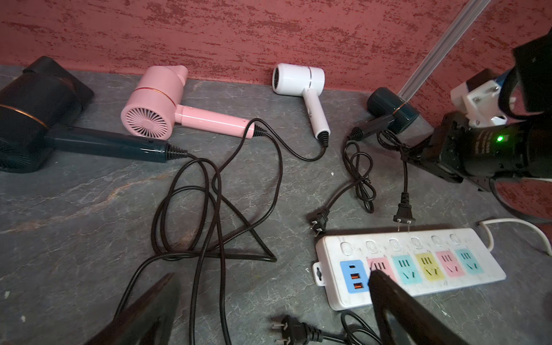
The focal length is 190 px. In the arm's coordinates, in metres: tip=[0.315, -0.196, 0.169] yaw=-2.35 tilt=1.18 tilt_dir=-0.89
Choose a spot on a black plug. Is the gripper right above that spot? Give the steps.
Black plug: pixel (300, 333)
Spot straight below the gripper: (237, 316)
Gap right in the picture ≈ 0.065 m
Gap up in the picture ≈ -0.015 m
Picture right, in the arm's axes = (cos(yaw), sin(yaw)) = (cos(-2.35), sin(-2.35)) = (-0.703, -0.711)
Picture up, in the arm's axes = (-sin(yaw), cos(yaw)) = (0.711, -0.703)
Move = gap right × picture right + gap up × picture up = 0.065 × (-0.703, -0.711) + (-0.015) × (0.711, -0.703) = (-0.056, -0.036) m
Target = tip + move = (0.315, -0.196) + (-0.056, -0.036) = (0.259, -0.232) m
Length of the move = √((-0.056)² + (-0.036)²) = 0.067 m
Lined up (within 0.02 m)? 0.067 ≥ 0.02, so no
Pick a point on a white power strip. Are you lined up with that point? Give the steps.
White power strip: pixel (434, 261)
Spot straight below the gripper: (237, 316)
Gap right in the picture ≈ 0.275 m
Gap up in the picture ≈ 0.063 m
Picture right, in the arm's axes = (cos(yaw), sin(yaw)) = (cos(-2.35), sin(-2.35)) = (-0.703, -0.711)
Picture up, in the arm's axes = (-sin(yaw), cos(yaw)) = (0.711, -0.703)
Move = gap right × picture right + gap up × picture up = 0.275 × (-0.703, -0.711) + 0.063 × (0.711, -0.703) = (-0.149, -0.240) m
Target = tip + move = (0.315, -0.196) + (-0.149, -0.240) = (0.166, -0.436) m
Length of the move = √((-0.149)² + (-0.240)²) = 0.282 m
Lined up (within 0.02 m)? 0.282 ≥ 0.02, so no
